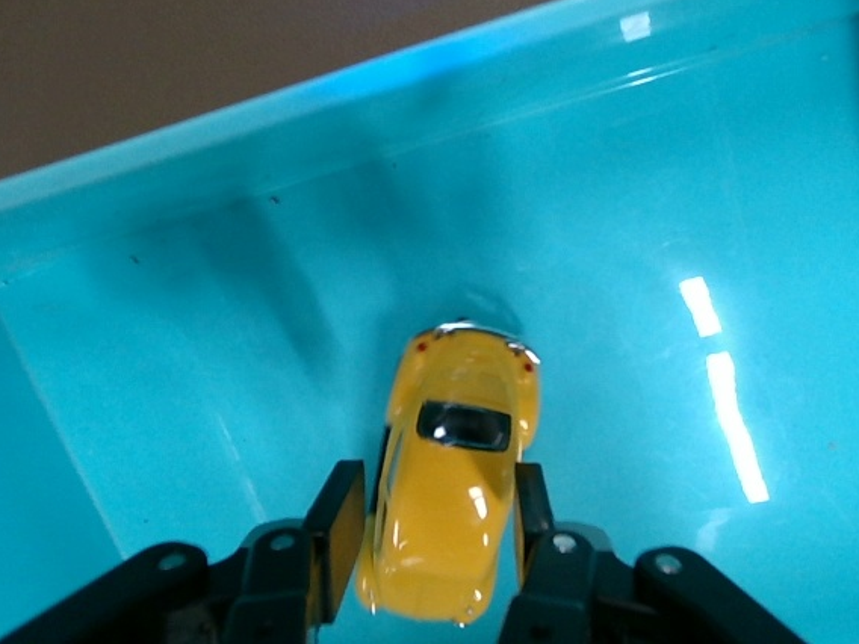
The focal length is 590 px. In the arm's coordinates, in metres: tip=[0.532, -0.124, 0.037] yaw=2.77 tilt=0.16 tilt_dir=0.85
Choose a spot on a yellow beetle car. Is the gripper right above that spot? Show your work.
Yellow beetle car: at (465, 402)
Where the gripper would land: (441, 496)
Error right in the image: about 0.007 m
Error up in the image: about 0.029 m
Image right, in the arm's axes = (cos(yaw), sin(yaw)) = (cos(2.77), sin(2.77)) = (-0.932, 0.363)
Image up, in the arm's axes = (-sin(yaw), cos(yaw)) = (-0.363, -0.932)
Move = error right * image right + error up * image up = 0.007 * (-0.932, 0.363) + 0.029 * (-0.363, -0.932) = (-0.017, -0.024) m
Goal = tip + move = (0.532, -0.124) + (-0.017, -0.024) = (0.515, -0.148) m
Length of the move = sqrt((-0.017)^2 + (-0.024)^2) = 0.029 m
Lined up (within 0.02 m)? 0.029 >= 0.02, so no
